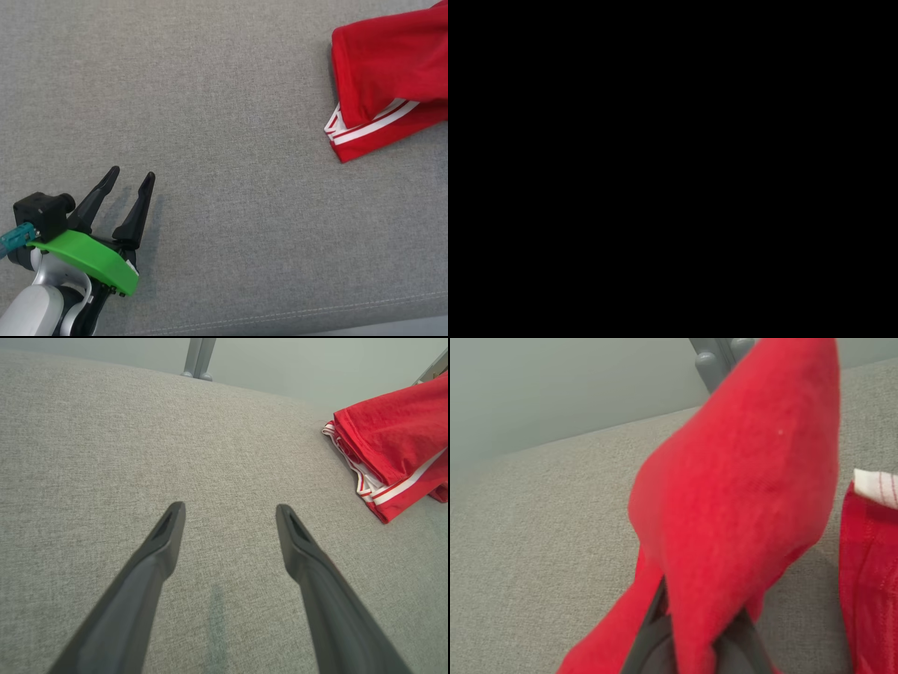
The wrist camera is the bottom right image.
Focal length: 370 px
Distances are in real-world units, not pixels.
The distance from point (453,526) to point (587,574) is twenty-five centimetres.
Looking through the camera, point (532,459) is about forty-six centimetres away.
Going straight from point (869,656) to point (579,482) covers thirty-one centimetres.
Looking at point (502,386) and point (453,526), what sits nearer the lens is point (453,526).
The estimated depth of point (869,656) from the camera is seventeen centimetres.
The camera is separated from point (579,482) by thirty-nine centimetres.
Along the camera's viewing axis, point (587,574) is thirty-one centimetres out.
